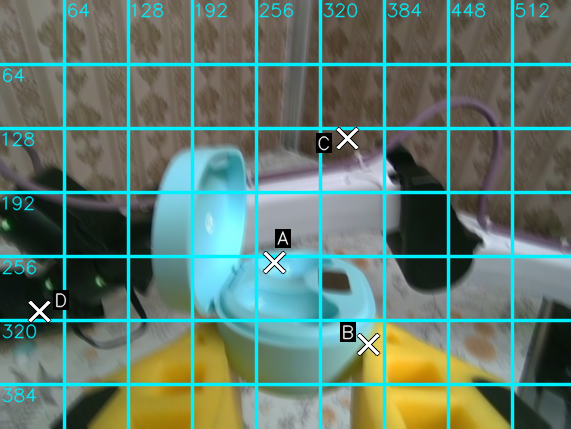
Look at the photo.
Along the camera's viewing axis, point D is 334 mm out.
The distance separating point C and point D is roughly 802 mm.
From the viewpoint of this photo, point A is 114 mm away.
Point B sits 74 mm from the camera.
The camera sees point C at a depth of 957 mm.
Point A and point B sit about 47 mm from each other.
